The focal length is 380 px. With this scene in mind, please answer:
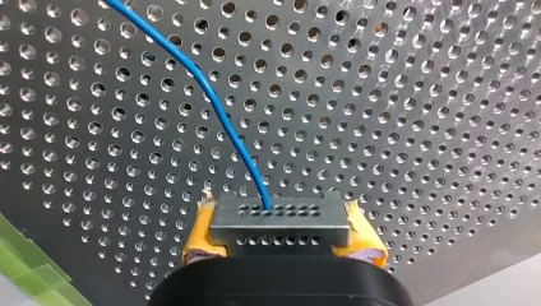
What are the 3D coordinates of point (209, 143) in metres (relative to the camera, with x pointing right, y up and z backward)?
(-0.046, 0.015, -0.280)

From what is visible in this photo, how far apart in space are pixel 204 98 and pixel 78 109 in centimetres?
8.5

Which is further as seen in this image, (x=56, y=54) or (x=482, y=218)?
(x=482, y=218)

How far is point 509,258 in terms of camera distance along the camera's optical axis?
374 mm

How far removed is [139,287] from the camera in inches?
13.45

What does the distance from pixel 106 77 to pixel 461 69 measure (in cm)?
24.3

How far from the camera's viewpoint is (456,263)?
36.9 cm

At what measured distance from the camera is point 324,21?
0.813 feet

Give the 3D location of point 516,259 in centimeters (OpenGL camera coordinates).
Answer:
(23.8, -9.3, -37.6)

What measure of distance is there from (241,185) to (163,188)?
5.9cm

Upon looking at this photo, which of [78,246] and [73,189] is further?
[78,246]

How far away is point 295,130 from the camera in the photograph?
283mm

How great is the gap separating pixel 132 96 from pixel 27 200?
0.119 meters

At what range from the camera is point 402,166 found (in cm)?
30.8

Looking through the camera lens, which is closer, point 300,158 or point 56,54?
point 56,54

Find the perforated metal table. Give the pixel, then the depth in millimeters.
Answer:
(415, 128), 295 millimeters

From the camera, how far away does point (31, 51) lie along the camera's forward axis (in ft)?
0.782

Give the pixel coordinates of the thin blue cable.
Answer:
(220, 111)

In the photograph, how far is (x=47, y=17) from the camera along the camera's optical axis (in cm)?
23.0
